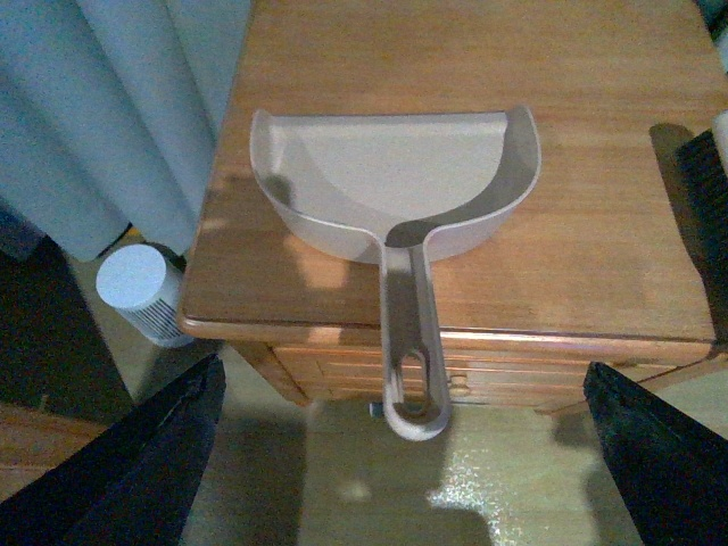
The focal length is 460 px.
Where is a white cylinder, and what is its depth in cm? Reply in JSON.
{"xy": [142, 290], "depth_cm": 67.1}
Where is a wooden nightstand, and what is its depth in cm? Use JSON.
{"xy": [614, 262], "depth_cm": 34.3}
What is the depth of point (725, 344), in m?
0.315
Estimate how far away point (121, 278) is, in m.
0.679
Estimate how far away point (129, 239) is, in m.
0.855
